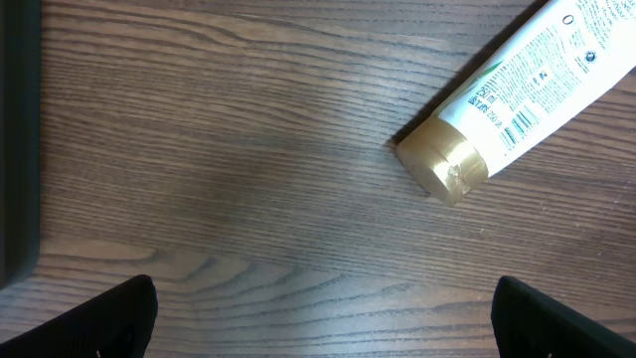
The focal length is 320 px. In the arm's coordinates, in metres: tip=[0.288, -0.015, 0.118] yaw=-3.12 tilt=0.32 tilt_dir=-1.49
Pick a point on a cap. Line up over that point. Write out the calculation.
Cap: at (440, 158)
Where the gripper would land: (322, 203)
Error right in the picture ≈ 0.064 m
Error up in the picture ≈ 0.036 m
Picture right, in the arm's axes = (cos(yaw), sin(yaw)) = (cos(-3.12), sin(-3.12)) = (-1.000, -0.022)
Picture up, in the arm's axes = (-sin(yaw), cos(yaw)) = (0.022, -1.000)
Move = error right × picture right + error up × picture up = 0.064 × (-1.000, -0.022) + 0.036 × (0.022, -1.000) = (-0.063, -0.037) m
Target = tip + move = (0.288, -0.015) + (-0.063, -0.037) = (0.225, -0.052) m
Distance to move = √((-0.063)² + (-0.037)²) = 0.073 m
Lined up already (within 0.02 m)? 0.073 ≥ 0.02, so no
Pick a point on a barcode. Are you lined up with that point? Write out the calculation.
Barcode: at (524, 122)
Where the gripper would land: (322, 203)
Error right in the picture ≈ 0.108 m
Error up in the picture ≈ 0.055 m
Picture right, in the arm's axes = (cos(yaw), sin(yaw)) = (cos(-3.12), sin(-3.12)) = (-1.000, -0.022)
Picture up, in the arm's axes = (-sin(yaw), cos(yaw)) = (0.022, -1.000)
Move = error right × picture right + error up × picture up = 0.108 × (-1.000, -0.022) + 0.055 × (0.022, -1.000) = (-0.107, -0.057) m
Target = tip + move = (0.288, -0.015) + (-0.107, -0.057) = (0.181, -0.072) m
Distance to move = √((-0.107)² + (-0.057)²) = 0.121 m
Lined up (within 0.02 m)? 0.121 ≥ 0.02, so no
